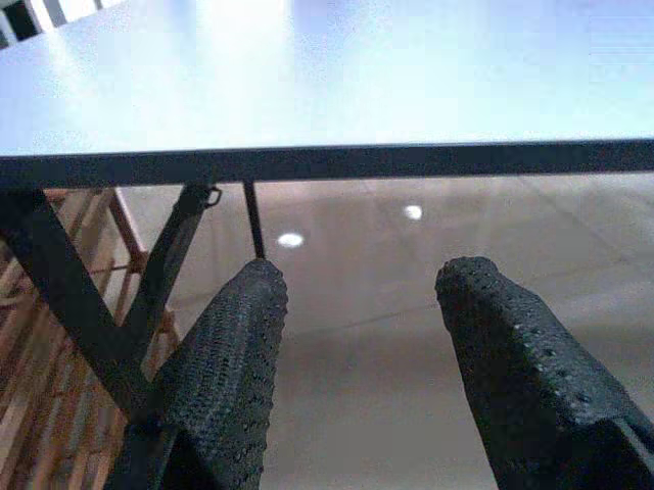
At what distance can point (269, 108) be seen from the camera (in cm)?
22.9

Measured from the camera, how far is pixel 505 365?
2.74 inches

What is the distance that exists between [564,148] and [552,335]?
165mm

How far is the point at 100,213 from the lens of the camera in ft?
2.02

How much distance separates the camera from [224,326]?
0.07 meters

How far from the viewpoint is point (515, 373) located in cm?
6.6

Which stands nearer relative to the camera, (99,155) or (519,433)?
(519,433)

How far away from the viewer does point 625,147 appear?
20.0cm

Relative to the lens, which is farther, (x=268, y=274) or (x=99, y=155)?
(x=99, y=155)

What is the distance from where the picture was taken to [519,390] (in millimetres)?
65

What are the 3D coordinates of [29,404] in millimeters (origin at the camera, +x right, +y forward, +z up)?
(-298, 410, -160)

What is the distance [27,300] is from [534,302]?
56.0 centimetres

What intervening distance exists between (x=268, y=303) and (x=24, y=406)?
451 millimetres

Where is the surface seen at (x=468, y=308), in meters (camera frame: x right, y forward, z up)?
(0.029, 0.086, -0.014)

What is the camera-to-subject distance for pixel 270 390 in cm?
8.1

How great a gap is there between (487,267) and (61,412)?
591mm

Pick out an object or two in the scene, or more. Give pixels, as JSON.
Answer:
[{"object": "black table legs", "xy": [61, 297]}]

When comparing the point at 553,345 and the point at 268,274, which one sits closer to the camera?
the point at 553,345
